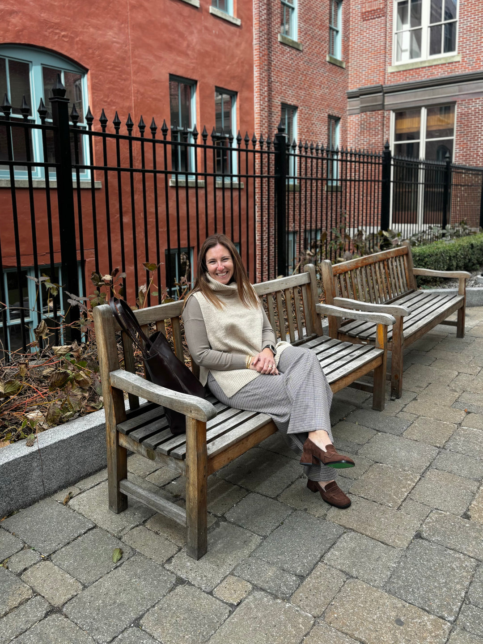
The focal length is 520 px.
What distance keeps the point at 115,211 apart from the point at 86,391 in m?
6.10

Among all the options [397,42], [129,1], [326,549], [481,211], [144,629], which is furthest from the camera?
[397,42]

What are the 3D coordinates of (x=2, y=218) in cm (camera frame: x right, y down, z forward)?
(-360, -155, 776)

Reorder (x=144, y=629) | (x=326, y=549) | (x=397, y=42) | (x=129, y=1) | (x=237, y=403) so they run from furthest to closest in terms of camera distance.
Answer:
(x=397, y=42) > (x=129, y=1) > (x=237, y=403) > (x=326, y=549) > (x=144, y=629)

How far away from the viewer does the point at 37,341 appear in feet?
12.8

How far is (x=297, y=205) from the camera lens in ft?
46.4

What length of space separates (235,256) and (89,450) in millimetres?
1529

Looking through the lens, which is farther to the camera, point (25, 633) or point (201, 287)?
point (201, 287)

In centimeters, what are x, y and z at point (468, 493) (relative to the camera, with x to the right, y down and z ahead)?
(132, 100, 300)

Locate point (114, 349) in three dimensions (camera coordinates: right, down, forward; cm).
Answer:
(-69, 15, 280)

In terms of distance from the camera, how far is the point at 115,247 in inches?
347

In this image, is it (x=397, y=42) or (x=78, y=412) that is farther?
(x=397, y=42)

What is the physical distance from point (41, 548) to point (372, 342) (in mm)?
3051

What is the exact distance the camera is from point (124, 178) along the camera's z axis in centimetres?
941

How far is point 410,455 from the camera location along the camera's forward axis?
345 centimetres

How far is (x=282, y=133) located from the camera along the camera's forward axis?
20.2ft

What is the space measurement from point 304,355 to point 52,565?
1.75 metres

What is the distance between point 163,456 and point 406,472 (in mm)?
1598

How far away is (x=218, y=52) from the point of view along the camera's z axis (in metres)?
12.8

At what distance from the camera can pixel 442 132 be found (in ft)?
63.4

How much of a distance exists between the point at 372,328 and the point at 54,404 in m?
2.91

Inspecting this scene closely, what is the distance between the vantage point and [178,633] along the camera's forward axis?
2.06m

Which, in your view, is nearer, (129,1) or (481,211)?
(129,1)
